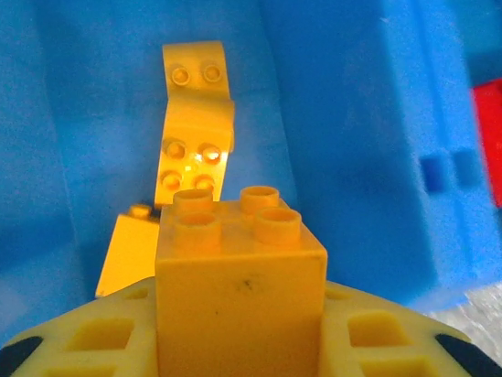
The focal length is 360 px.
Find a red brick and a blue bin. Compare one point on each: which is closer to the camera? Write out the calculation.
Red brick: at (498, 137), depth ≈ 19.0 cm
Blue bin: at (346, 82), depth ≈ 12.9 cm
Depths: 12.9 < 19.0
Closer to the camera: blue bin
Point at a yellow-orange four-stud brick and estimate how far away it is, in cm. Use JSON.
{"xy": [241, 266], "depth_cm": 6.1}
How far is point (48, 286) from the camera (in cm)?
15.4
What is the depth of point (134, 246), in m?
0.164
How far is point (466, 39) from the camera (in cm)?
22.4
